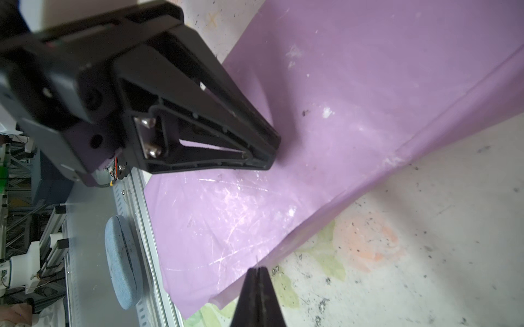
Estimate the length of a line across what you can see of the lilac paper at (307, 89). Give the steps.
True span ≈ 13.1 cm
Endpoints: (257, 13), (371, 187)
Span in the image = sqrt((371 - 257)^2 + (187 - 13)^2) = 208 px
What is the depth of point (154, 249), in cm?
31.9
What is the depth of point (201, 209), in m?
0.149
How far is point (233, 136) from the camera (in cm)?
9.7
